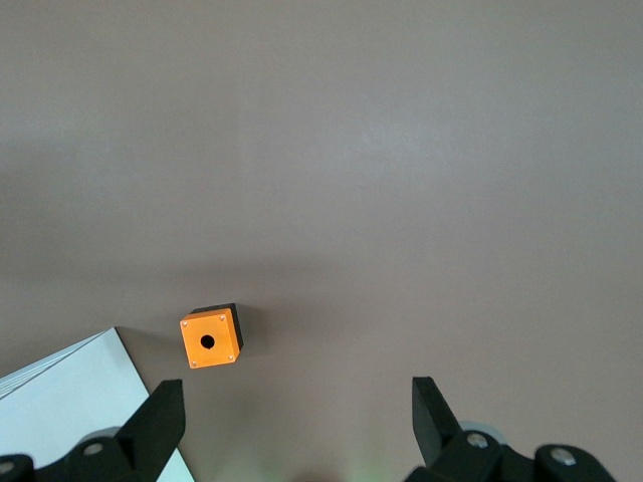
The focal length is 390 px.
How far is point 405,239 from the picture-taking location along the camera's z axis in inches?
24.55

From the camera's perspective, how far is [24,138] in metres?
0.612

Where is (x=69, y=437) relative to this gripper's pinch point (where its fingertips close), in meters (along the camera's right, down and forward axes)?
(-0.300, 0.179, 0.307)

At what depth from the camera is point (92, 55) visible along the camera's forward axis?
23.40 inches

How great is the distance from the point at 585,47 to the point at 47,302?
3.105ft

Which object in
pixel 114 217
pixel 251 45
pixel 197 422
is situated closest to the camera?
pixel 251 45

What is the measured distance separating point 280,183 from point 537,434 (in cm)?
61.1

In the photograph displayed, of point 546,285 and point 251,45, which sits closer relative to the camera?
point 251,45

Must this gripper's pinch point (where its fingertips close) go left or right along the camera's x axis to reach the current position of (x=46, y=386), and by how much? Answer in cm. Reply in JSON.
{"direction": "left", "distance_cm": 32.8}

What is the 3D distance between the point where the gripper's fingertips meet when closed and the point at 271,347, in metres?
0.508

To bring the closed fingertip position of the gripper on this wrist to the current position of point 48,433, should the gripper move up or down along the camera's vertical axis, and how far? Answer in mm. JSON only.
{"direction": "down", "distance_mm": 161}

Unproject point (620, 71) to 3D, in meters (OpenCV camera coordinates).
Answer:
(0.448, -0.258, 0.583)

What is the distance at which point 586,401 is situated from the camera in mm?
655

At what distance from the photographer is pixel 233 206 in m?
0.621

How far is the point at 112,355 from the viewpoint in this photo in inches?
23.92

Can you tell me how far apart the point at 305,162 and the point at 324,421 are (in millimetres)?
440

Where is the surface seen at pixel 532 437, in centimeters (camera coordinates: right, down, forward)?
(36.2, 33.7, 66.6)

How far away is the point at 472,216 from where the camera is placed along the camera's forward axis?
2.023 ft

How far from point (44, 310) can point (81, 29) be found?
45.7 centimetres

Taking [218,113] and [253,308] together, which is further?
[253,308]

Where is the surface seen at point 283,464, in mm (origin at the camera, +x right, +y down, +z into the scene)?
(-71, 392, 681)

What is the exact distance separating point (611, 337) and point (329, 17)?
68.6cm

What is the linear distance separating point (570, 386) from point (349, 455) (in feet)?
1.298

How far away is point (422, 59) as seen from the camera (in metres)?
0.586

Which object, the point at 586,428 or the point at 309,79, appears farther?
the point at 586,428

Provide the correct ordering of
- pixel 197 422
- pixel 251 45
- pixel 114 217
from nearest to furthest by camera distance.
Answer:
1. pixel 251 45
2. pixel 114 217
3. pixel 197 422

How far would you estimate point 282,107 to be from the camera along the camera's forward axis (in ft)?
1.968
